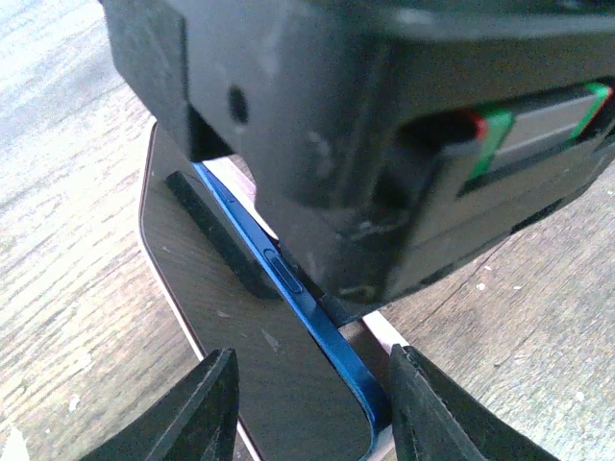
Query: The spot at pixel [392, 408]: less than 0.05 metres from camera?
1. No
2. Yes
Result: 1. No
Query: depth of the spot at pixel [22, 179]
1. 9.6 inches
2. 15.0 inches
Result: 1. 9.6 inches
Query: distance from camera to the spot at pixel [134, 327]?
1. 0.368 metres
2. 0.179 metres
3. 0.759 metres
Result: 2. 0.179 metres
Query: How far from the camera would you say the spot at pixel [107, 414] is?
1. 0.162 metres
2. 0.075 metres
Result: 1. 0.162 metres
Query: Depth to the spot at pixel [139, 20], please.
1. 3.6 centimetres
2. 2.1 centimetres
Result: 1. 3.6 centimetres
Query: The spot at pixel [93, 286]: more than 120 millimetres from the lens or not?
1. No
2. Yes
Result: 2. Yes
